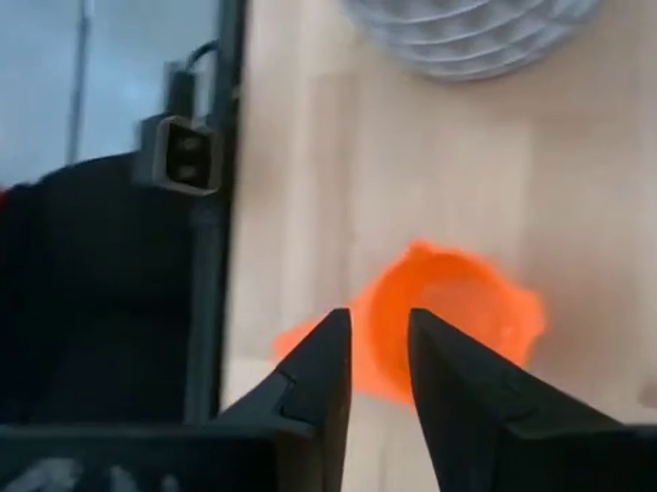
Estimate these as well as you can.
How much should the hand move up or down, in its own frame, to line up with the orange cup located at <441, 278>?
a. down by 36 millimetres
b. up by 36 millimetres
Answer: a.
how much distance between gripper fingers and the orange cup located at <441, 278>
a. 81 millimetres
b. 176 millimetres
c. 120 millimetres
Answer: c.
